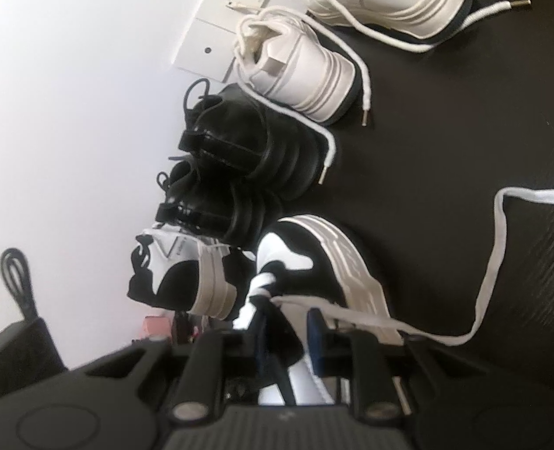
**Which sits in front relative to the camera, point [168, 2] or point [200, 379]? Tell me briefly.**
Between point [168, 2] and point [200, 379], the one closer to the camera is point [200, 379].

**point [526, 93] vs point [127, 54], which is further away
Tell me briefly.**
As for point [526, 93] and point [127, 54], the farther away is point [127, 54].

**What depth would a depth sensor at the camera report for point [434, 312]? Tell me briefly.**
Along the camera's viewing axis, point [434, 312] is 20.9 cm out.

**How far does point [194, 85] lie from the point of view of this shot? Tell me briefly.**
From where the picture was taken, point [194, 85] is about 38.3 cm away.

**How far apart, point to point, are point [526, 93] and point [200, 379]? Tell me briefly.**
Measured point to point, point [526, 93] and point [200, 379] are 25.4 cm apart.

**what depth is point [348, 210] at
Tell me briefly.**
The distance from the camera to point [348, 210] is 30.1 cm.

